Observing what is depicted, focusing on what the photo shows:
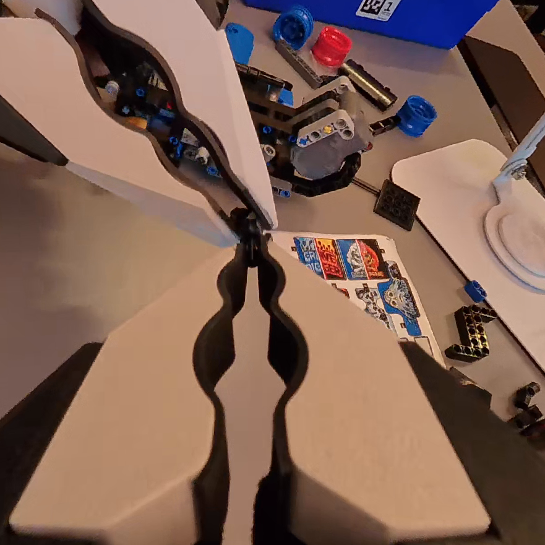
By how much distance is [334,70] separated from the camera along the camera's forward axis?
462 mm

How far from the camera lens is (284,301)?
10.6cm

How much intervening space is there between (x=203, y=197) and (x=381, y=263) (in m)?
0.21

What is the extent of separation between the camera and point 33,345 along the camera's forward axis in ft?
0.73

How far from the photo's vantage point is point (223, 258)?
12.1 centimetres

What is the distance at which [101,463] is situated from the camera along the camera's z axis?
0.07 m

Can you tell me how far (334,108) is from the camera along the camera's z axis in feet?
0.95

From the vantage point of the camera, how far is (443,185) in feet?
1.39

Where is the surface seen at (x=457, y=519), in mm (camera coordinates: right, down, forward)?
(24, 32, 65)

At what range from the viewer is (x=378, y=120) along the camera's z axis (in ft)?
1.48

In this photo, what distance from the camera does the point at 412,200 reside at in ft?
1.28

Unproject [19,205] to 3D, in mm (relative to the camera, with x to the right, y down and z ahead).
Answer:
(-135, -35, 260)

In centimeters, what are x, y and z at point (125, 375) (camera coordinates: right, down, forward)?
(-2.6, 1.8, 8.4)
